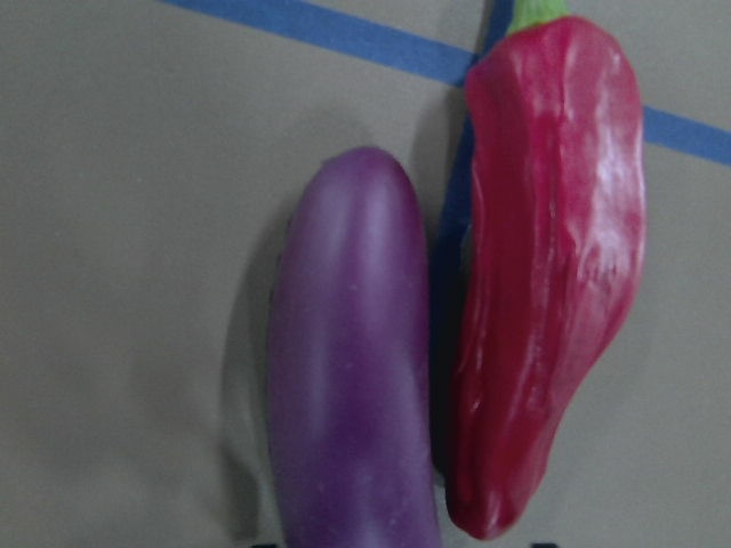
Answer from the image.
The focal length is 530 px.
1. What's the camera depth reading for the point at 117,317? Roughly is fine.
6 inches
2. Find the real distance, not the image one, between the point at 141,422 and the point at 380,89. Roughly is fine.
5 inches
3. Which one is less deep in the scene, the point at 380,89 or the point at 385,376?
The point at 385,376
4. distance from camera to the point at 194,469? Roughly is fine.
6 inches
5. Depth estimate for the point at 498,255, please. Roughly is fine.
5 inches
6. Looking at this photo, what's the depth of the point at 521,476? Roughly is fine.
6 inches
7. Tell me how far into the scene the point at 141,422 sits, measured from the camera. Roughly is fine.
6 inches
